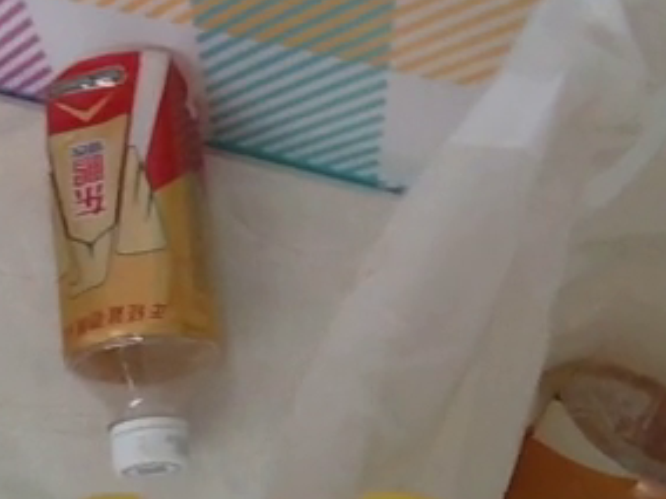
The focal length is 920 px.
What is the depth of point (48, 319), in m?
0.430
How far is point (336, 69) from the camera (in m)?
0.398
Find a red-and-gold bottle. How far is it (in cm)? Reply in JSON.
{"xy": [125, 216], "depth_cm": 38.0}
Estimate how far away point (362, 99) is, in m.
0.411
